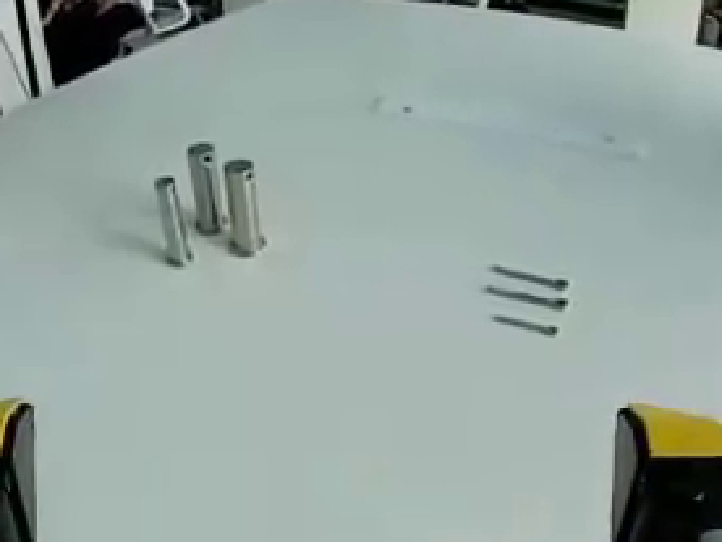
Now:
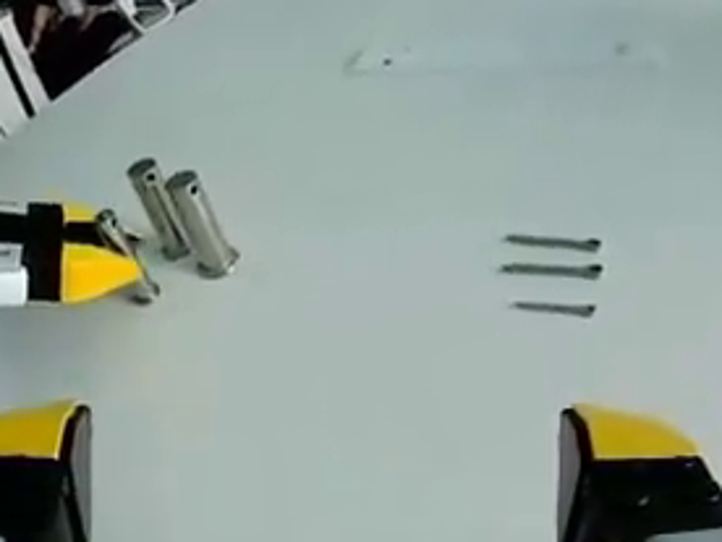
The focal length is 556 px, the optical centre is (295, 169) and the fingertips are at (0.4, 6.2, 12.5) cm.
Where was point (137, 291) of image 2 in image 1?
[173, 255]
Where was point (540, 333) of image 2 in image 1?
[512, 346]
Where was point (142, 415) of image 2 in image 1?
[171, 359]
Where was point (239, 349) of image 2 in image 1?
[262, 317]
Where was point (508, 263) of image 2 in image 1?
[492, 286]
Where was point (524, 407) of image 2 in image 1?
[498, 411]
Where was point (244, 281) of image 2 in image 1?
[269, 265]
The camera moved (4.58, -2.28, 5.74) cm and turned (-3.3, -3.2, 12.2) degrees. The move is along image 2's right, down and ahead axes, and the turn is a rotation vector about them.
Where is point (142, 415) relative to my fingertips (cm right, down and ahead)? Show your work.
Same point in image 1: (171, 359)
Lens distortion: too large to triangulate
Depth ≈ 25.1 cm
Right of the camera ≈ -7.7 cm
Down from the camera ≈ 12.3 cm
From the fingertips = (right, down, depth) - fingertips = (-7.7, 12.3, 25.1) - (0.4, 6.2, 12.5) = (-8.1, 6.1, 12.6) cm
Is that point where the fingertips would close? no
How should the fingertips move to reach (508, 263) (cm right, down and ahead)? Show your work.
Same point in image 1: (492, 286)
Lens distortion: large, but it has little effect on this depth
Corrected for the turn = (492, 286) rotated by (3.3, 3.2, -12.2) degrees = (543, 207)
Shift in y = 207 - 263 = -56 px
Pixels from centre = 207 - 169 = 38 px
Depth = (focal length × move down - pixels from centre × move ahead) / shift = (556 × (-2.28) - 38 × 5.74) / (-56) = (-1267.68 - 218.12) / (-56) = -1485.8 / (-56) = 26.5 cm
Right of the camera ≈ 10.9 cm
Down from the camera ≈ 4.8 cm
From the fingertips = (right, down, depth) - fingertips = (10.9, 4.8, 26.5) - (0.4, 6.2, 12.5) = (10.5, -1.4, 14.0) cm
Is that point where the fingertips would close? no
